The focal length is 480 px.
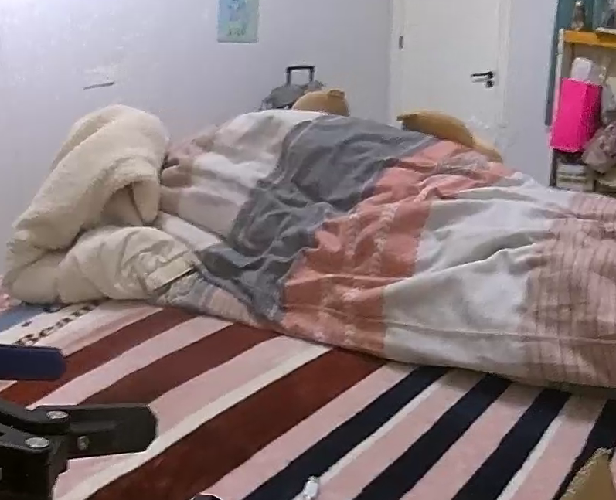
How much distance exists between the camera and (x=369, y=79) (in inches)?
133.86

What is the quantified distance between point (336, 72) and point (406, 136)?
261.8 centimetres

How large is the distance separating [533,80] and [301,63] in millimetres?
1486

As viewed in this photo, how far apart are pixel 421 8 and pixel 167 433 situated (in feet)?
11.668

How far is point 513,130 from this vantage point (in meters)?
2.911

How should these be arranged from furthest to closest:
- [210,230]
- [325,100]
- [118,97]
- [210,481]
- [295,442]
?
[118,97], [325,100], [210,230], [295,442], [210,481]

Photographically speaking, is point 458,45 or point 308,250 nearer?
point 308,250

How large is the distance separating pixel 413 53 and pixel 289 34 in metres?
1.013

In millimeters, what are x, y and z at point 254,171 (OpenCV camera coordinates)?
(-93, -134, 803)

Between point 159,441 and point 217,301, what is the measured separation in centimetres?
27.4

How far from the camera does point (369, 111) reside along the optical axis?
346.7 cm

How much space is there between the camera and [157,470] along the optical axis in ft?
1.275

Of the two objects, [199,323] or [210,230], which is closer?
[199,323]

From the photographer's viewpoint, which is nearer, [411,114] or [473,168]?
[473,168]

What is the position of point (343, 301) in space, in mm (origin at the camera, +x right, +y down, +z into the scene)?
(43, 63, 577)

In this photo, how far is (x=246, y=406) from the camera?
0.473 m

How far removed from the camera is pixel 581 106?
220.8cm

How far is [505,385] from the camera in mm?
481

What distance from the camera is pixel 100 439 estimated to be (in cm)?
14.8

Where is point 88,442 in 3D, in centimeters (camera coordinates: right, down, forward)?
(-8.0, 5.9, 14.4)

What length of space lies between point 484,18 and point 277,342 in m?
3.117

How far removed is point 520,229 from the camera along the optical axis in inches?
20.46

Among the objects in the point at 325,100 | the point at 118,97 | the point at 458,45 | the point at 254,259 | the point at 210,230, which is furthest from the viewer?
the point at 458,45
